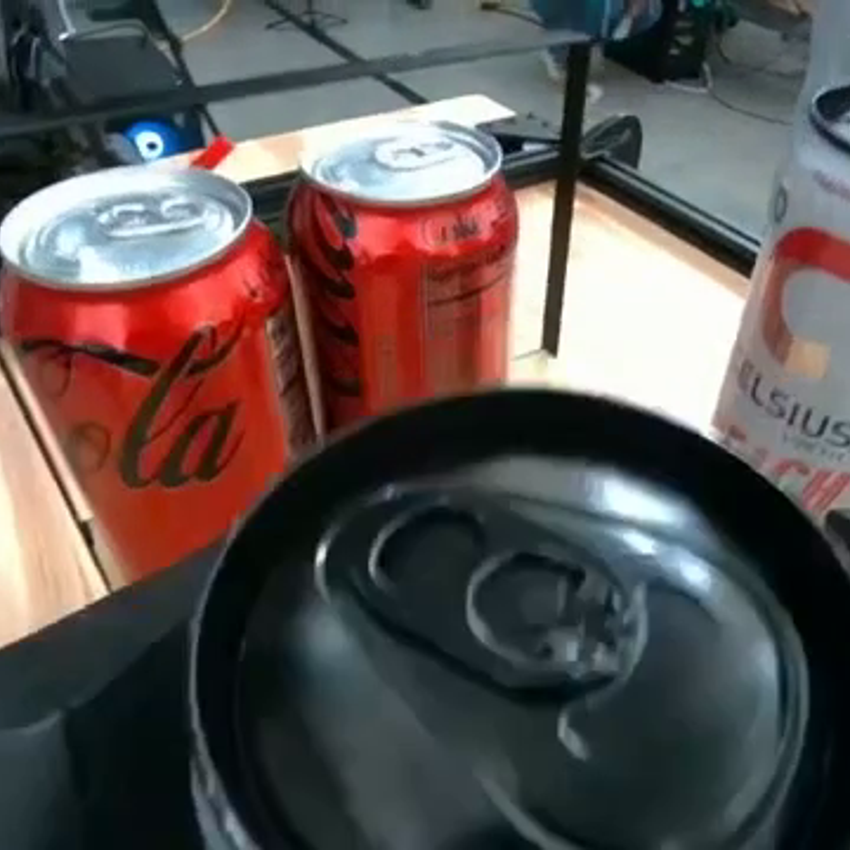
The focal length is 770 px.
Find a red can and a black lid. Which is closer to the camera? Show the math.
Red can: pixel (145, 282), depth ≈ 15.8 cm
Black lid: pixel (513, 669), depth ≈ 7.2 cm
Depths: 7.2 < 15.8
Closer: black lid
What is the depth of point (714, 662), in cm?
7.7
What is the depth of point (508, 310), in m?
0.229
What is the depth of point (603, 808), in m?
0.067
